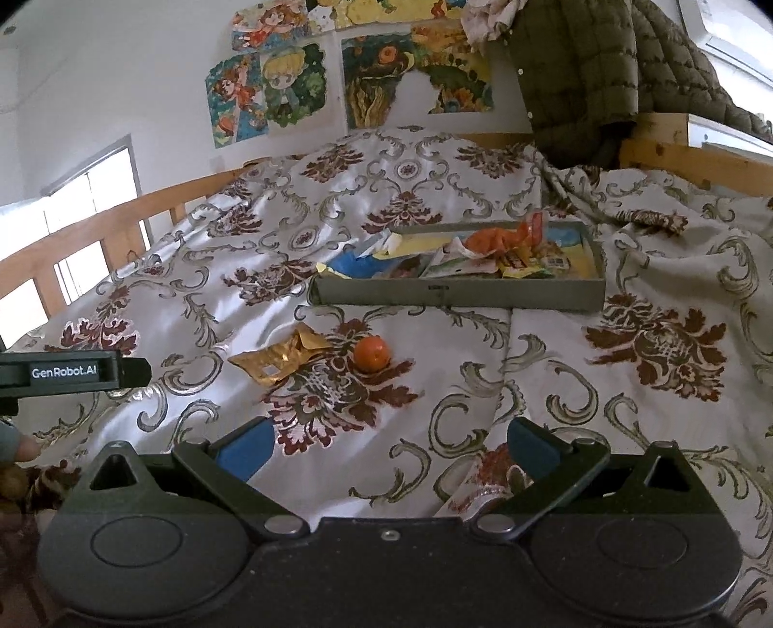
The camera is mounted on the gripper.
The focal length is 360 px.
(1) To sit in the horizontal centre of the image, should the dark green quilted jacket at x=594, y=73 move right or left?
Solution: left
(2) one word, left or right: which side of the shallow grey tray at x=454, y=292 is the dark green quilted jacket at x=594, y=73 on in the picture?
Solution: right
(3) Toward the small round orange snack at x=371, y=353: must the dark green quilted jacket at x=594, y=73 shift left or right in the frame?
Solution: left
